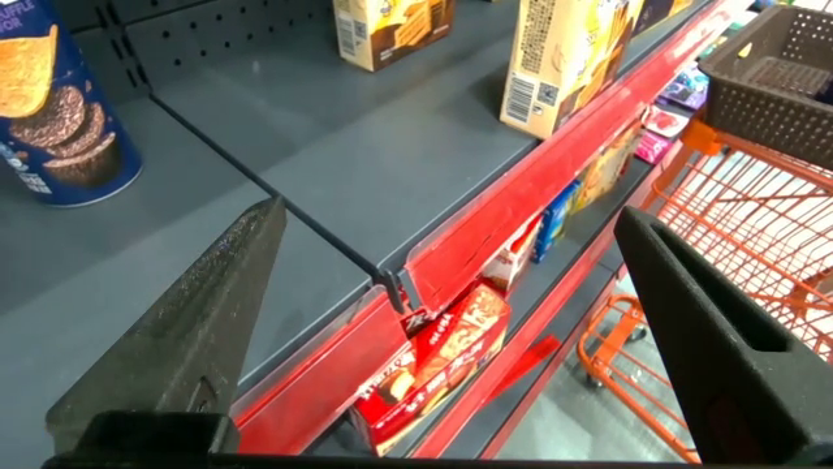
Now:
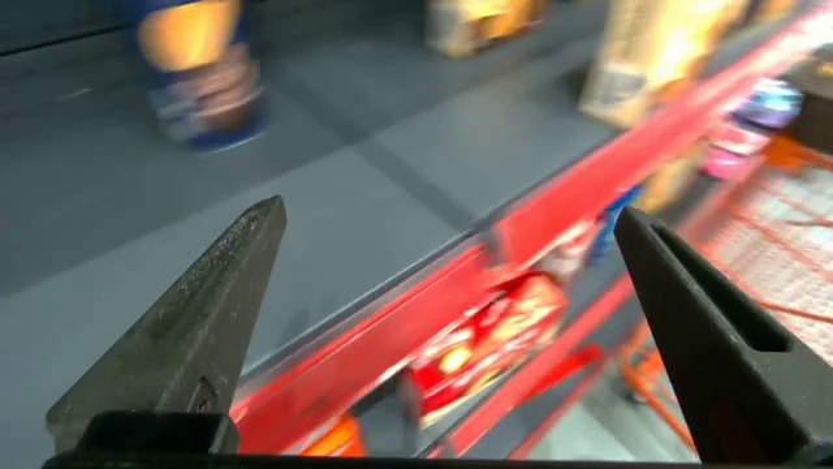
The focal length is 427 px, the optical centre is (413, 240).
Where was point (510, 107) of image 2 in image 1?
[423, 124]
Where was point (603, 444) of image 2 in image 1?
[570, 433]
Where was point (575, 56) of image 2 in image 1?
[492, 61]
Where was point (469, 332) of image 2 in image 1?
[413, 356]
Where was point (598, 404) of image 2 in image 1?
[560, 393]
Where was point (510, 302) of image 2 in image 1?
[458, 316]
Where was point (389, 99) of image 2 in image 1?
[290, 125]
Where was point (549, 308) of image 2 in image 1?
[497, 316]
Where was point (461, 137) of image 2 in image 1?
[369, 164]
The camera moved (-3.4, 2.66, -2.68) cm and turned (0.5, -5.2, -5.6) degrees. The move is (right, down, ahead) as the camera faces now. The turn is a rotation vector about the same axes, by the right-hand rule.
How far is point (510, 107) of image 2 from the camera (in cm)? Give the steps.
In image 1: (423, 124)
Lens distortion: small
With the camera's turn undone = (423, 124) rotated by (-0.5, 5.2, 5.6) degrees = (473, 131)
Shift in x = 473 - 510 = -37 px
Pixels from centre = 473 - 413 = 60 px
Depth = (focal length * move right - pixels from centre * move ahead) / shift = (427 * (-3.4) - 60 * (-2.68)) / (-37) = (-1451.8 - (-160.8)) / (-37) = -1291 / (-37) = 34.9 cm
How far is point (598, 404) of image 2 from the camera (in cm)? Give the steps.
In image 1: (560, 393)
Lens distortion: small
With the camera's turn undone = (560, 393) rotated by (-0.5, 5.2, 5.6) degrees = (589, 419)
Shift in y = 419 - 404 = 15 px
Pixels from centre = 419 - 240 = 179 px
Depth = (focal length * move down - pixels from centre * move ahead) / shift = (427 * 2.66 - 179 * (-2.68)) / 15 = (1135.82 - (-479.72)) / 15 = 1615.54 / 15 = 107.7 cm
